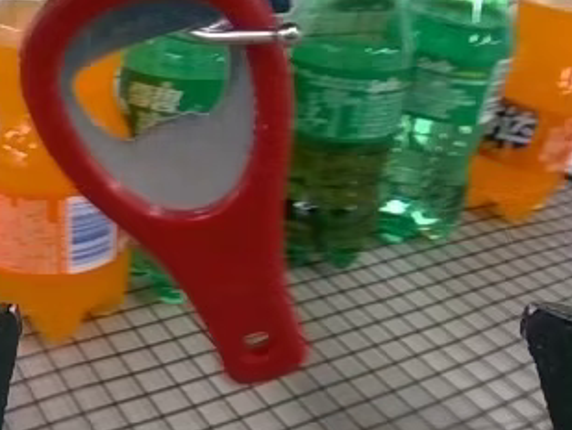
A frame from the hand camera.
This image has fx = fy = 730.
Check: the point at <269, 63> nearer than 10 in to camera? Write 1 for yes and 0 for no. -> 1
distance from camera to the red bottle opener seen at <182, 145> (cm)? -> 15.0 cm
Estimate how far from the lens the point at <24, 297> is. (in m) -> 0.263 m
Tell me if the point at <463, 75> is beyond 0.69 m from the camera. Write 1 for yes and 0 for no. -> 0
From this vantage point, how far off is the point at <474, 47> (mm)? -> 346 mm
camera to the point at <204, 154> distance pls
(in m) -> 0.149 m
